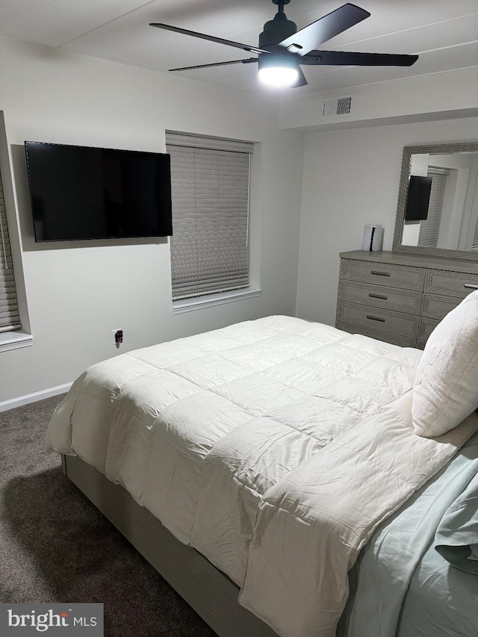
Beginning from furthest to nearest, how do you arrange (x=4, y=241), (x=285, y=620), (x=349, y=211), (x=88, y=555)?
(x=349, y=211) > (x=4, y=241) > (x=88, y=555) > (x=285, y=620)

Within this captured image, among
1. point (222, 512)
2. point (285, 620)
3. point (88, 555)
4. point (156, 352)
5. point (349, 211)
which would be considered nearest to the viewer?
point (285, 620)

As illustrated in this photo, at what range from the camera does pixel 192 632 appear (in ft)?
5.34

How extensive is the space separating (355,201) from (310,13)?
2.51m

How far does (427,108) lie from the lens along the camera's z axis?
11.7 ft

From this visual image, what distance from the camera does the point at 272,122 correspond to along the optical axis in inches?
177

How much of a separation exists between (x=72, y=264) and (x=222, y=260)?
66.5 inches

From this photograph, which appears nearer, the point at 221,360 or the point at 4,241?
the point at 221,360

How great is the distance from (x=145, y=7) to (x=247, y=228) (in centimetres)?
262

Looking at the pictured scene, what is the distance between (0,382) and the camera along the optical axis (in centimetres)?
312

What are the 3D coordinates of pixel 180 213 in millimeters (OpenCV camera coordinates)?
(-541, -964, 4062)

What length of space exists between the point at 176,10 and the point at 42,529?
8.92 ft

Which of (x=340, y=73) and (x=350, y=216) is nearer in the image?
(x=340, y=73)

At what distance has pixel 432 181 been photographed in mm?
4066

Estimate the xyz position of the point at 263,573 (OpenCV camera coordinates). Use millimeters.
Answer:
(71, 741, 1281)

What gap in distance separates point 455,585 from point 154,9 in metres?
2.75

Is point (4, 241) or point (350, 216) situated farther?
point (350, 216)

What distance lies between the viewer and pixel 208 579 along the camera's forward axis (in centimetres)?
157

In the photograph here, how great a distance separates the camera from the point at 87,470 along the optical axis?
2.24 meters

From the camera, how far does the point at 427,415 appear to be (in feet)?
5.14

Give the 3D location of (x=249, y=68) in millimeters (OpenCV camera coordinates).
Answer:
(76, -1898, 3342)

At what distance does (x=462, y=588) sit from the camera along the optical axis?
1.03 meters

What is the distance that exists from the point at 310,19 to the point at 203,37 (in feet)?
2.68
